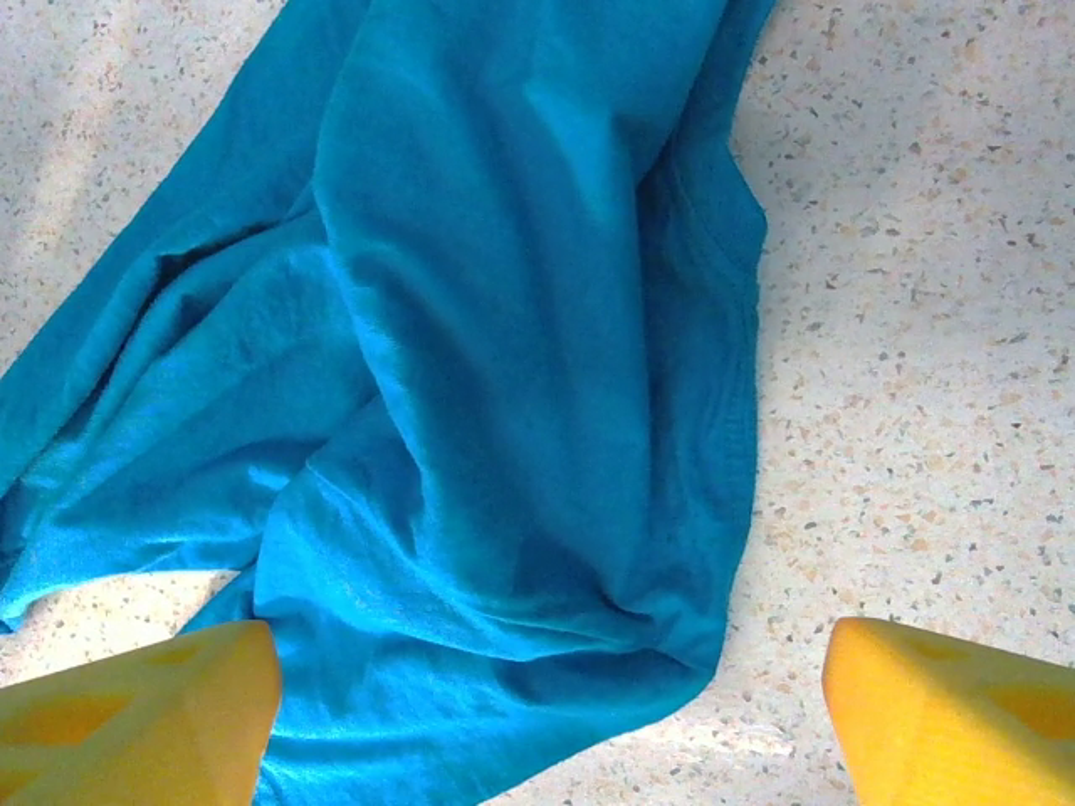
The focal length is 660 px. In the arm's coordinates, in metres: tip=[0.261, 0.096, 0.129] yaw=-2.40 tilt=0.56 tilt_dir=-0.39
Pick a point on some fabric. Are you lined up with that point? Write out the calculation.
Fabric: at (409, 360)
Spot straight below the gripper: (641, 539)
Offset right in the picture ≈ -0.053 m
Offset up in the picture ≈ 0.050 m
Picture right, in the arm's axes = (cos(yaw), sin(yaw)) = (cos(-2.40), sin(-2.40)) = (-0.737, -0.675)
Picture up, in the arm's axes = (-sin(yaw), cos(yaw)) = (0.675, -0.737)
Move = offset right × picture right + offset up × picture up = -0.053 × (-0.737, -0.675) + 0.050 × (0.675, -0.737) = (0.073, -0.001) m
New position = tip + move = (0.261, 0.096) + (0.073, -0.001) = (0.334, 0.095) m
Distance to move = √(0.073² + (-0.001)²) = 0.073 m
Lined up (within 0.02 m)? 0.073 ≥ 0.02, so no
